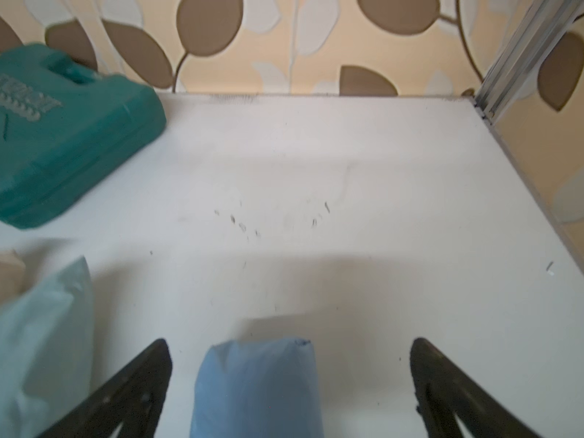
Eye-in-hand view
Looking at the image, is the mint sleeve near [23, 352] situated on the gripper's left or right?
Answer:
left
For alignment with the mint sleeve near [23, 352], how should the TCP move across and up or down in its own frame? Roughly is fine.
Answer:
0.14 m left and 0.03 m down
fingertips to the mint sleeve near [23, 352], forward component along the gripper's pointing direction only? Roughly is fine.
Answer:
0.02 m
